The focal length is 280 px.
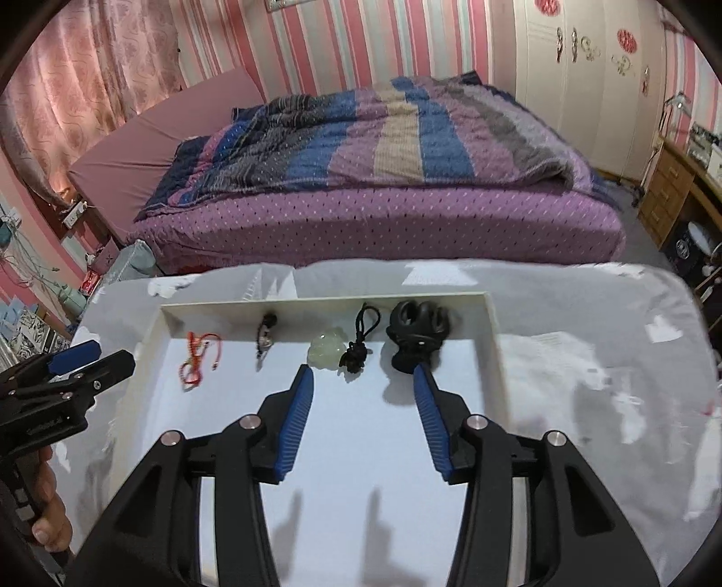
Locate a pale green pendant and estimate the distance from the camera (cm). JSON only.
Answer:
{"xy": [326, 350], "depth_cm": 22.4}

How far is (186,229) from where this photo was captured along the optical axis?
3.143 feet

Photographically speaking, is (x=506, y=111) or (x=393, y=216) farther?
(x=506, y=111)

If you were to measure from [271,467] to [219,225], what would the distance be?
41.58 inches

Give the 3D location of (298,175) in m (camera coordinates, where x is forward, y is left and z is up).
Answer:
(0.893, 0.221, 0.425)

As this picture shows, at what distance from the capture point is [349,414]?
19.6cm

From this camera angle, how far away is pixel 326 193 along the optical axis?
0.865 meters

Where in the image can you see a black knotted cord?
[357,348]

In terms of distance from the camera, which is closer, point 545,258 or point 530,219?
point 530,219

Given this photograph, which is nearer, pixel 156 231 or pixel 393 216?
pixel 393 216

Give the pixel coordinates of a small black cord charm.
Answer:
(266, 337)

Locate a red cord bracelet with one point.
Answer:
[199, 357]

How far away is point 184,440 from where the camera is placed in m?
0.064

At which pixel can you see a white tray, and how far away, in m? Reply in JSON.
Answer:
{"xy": [490, 345], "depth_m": 0.189}

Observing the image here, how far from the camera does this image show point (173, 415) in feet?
0.674

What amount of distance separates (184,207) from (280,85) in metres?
1.903

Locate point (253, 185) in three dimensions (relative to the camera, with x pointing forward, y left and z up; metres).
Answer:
(0.944, 0.412, 0.422)

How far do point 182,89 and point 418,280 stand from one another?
7.415 feet

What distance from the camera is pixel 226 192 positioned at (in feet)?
3.176

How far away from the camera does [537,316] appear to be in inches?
8.55

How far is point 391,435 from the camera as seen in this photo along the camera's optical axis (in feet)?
0.596

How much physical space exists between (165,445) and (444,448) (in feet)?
0.274
